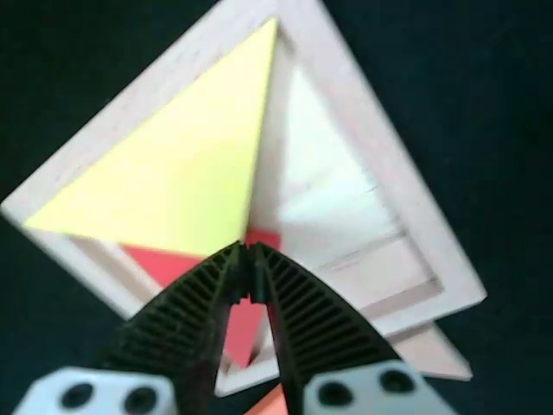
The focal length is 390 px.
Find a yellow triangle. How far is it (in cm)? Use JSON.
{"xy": [169, 189], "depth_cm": 12.2}
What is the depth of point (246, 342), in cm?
15.5
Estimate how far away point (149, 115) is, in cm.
10.9
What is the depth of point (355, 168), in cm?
11.7
